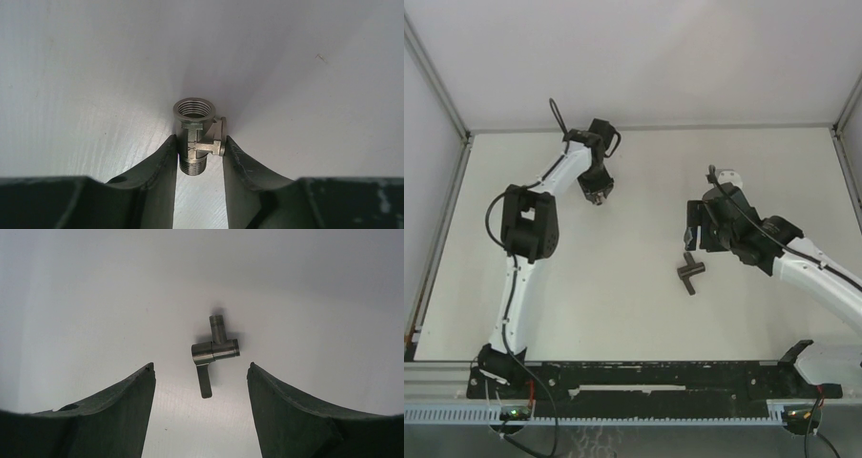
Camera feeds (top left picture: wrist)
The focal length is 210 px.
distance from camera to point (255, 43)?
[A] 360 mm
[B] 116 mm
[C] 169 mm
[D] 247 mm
[B]
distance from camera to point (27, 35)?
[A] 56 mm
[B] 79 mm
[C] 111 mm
[C]
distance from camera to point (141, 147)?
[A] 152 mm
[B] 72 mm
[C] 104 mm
[A]
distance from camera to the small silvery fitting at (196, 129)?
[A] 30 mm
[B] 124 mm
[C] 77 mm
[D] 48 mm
[B]
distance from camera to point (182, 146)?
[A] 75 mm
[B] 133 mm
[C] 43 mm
[B]
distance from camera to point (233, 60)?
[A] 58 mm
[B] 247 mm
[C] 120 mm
[C]
